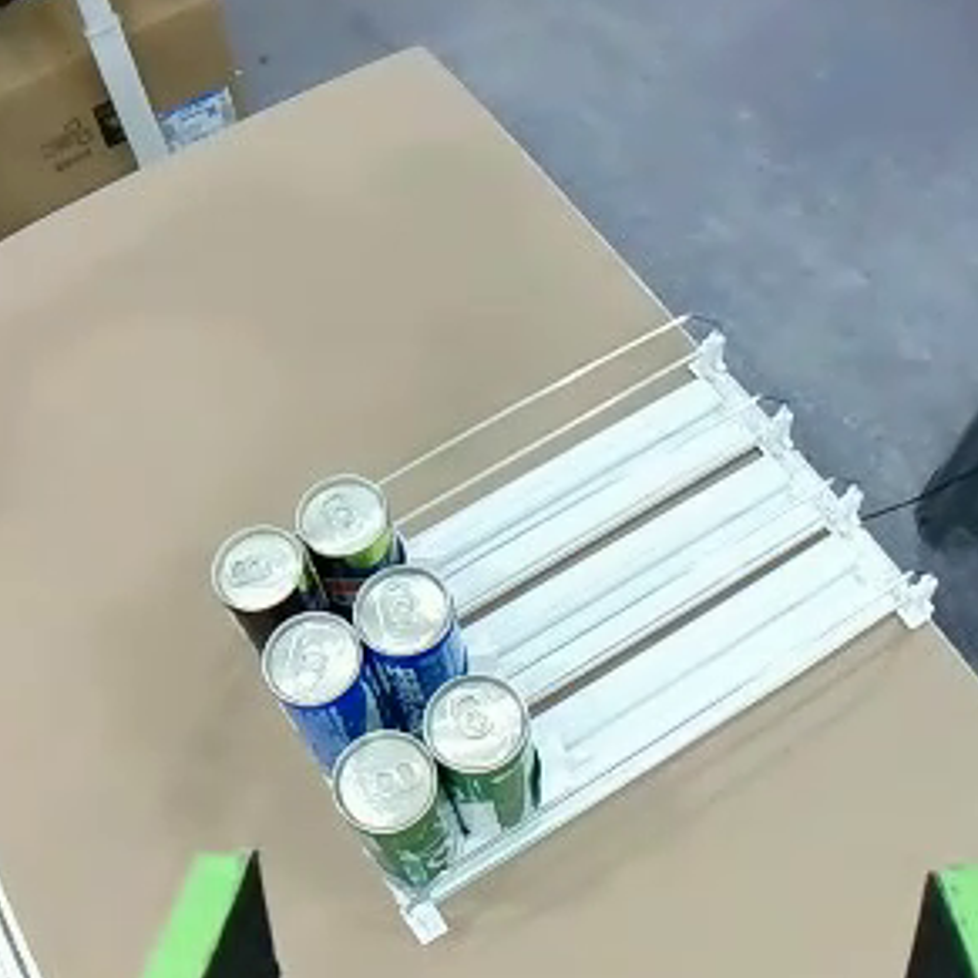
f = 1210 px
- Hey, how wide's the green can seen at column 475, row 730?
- 4.8 centimeters.
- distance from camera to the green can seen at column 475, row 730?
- 58.7 centimeters.
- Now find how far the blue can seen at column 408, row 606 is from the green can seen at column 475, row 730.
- 7.6 centimeters.
